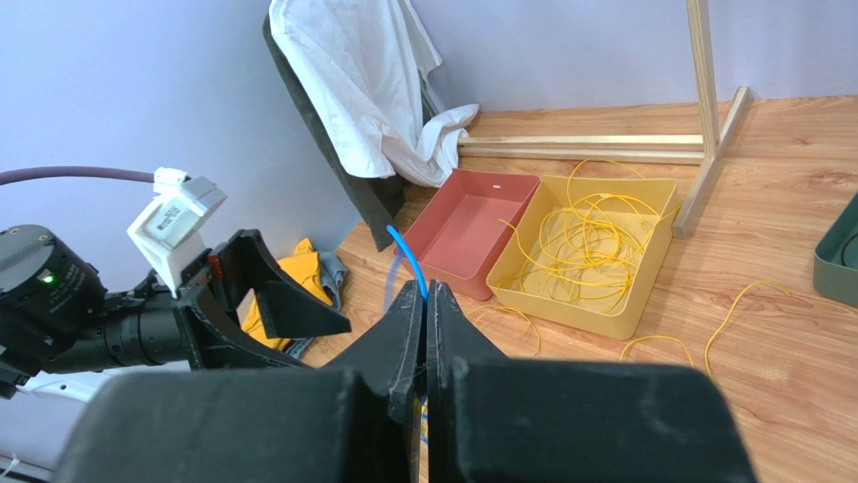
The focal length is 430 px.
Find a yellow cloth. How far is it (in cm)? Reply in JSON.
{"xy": [299, 265], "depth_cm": 82.1}
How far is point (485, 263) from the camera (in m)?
0.600
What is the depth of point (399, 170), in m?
0.778
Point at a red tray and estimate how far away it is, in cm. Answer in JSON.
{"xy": [457, 237], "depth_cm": 75.3}
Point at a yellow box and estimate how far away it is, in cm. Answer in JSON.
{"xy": [597, 314], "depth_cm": 46.8}
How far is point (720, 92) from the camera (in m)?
0.639
